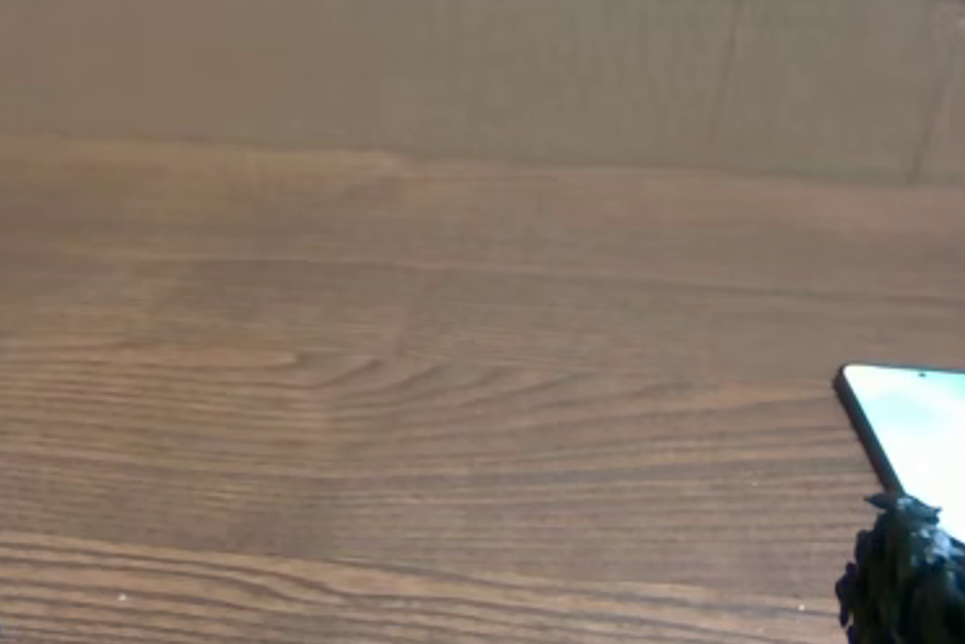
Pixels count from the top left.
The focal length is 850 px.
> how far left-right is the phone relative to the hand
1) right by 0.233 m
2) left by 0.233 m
1
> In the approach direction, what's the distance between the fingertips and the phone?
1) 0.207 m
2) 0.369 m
1
